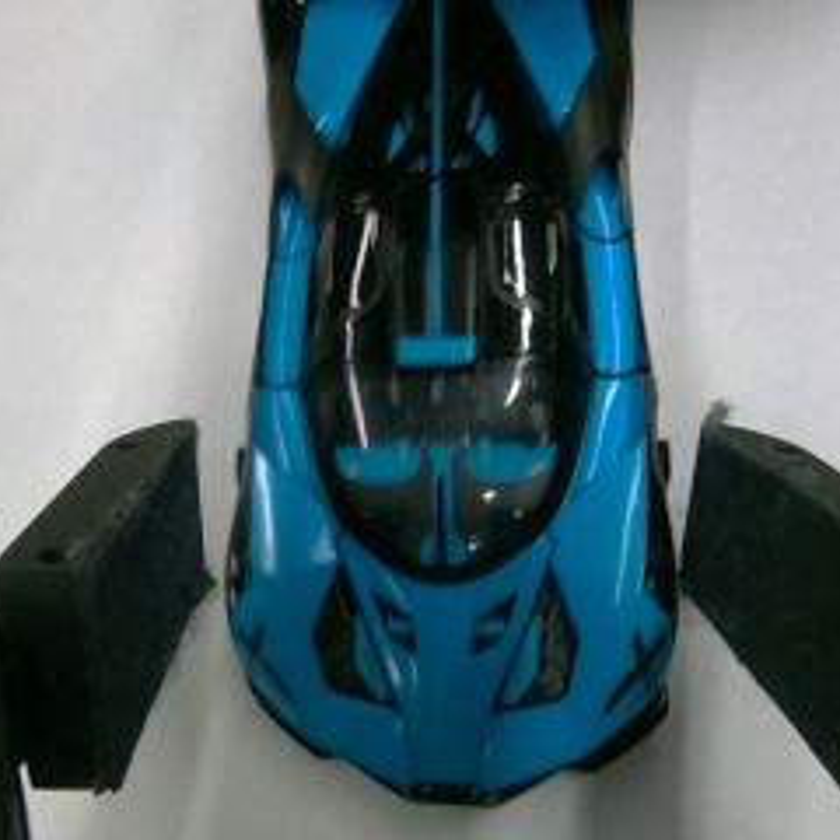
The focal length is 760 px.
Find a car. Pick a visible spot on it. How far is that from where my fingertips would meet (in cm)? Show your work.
Where the fingertips would meet: at (443, 470), depth ~ 11.4 cm
Car: at (453, 568), depth ~ 11.2 cm
Forward = object depth - fingertip depth = 11.2 - 11.4 = -0.2 cm
Right of the fingertips ~ 0.1 cm
Down from the fingertips ~ 1.4 cm
Distance = sqrt(forward**2 + right**2 + down**2) = sqrt((-0.2)**2 + 0.1**2 + 1.4**2) = 1.4 cm
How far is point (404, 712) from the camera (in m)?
0.11
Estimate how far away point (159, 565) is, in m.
0.09
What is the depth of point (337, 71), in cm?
13.6
